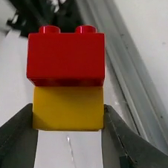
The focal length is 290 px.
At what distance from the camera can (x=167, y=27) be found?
1.468 feet

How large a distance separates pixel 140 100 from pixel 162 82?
0.051 meters

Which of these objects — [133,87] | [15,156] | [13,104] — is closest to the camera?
[15,156]

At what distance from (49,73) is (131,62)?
393 mm

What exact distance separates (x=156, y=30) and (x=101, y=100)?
1.192 feet

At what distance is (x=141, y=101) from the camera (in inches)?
18.36

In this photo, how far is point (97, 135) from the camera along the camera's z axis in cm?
51.0

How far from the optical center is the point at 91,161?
1.672 feet

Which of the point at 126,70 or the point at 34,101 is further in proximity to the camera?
the point at 126,70

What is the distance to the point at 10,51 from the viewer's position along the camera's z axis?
34.18 inches

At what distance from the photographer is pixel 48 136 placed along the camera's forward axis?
24.93 inches

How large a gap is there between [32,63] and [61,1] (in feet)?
1.988

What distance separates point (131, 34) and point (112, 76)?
0.267 ft

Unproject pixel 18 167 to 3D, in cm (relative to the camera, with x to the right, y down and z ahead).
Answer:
(-2.3, 2.9, 10.2)

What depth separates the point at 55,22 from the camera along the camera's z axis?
1.878ft

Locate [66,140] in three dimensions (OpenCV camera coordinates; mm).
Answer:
(-35, 113, 585)

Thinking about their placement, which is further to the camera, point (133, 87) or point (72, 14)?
point (72, 14)

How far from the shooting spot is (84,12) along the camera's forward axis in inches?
24.49

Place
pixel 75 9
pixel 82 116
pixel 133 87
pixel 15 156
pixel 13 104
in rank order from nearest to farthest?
pixel 15 156, pixel 82 116, pixel 133 87, pixel 75 9, pixel 13 104

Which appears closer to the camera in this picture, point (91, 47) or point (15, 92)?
point (91, 47)

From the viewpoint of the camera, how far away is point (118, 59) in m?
0.525

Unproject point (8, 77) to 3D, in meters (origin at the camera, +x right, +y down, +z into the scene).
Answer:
(-0.218, -0.019, 0.840)

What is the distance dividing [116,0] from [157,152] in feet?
1.634
